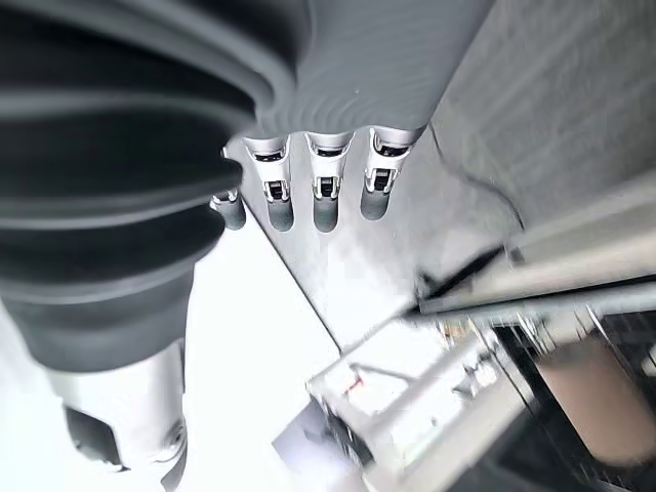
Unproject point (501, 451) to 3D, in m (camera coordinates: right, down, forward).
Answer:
(0.277, 0.280, 0.476)

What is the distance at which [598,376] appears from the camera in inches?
13.31

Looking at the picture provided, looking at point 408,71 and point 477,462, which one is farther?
point 477,462

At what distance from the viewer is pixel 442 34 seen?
0.198ft

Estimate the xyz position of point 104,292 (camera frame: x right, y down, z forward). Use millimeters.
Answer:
(-35, 5, 54)

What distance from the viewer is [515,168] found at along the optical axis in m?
0.877

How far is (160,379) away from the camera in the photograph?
7.6 cm

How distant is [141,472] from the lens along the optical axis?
93 millimetres

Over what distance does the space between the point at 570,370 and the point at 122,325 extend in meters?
0.436

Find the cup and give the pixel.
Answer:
(589, 394)

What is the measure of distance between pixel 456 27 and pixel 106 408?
11.0 centimetres

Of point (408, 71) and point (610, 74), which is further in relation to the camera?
point (610, 74)

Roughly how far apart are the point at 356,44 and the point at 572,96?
88.6 centimetres

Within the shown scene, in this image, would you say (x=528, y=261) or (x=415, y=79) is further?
(x=528, y=261)

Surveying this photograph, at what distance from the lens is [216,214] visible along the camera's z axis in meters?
0.070

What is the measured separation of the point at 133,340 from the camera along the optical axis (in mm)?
65

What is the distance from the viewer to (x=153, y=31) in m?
0.040

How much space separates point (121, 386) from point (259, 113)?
0.221 feet
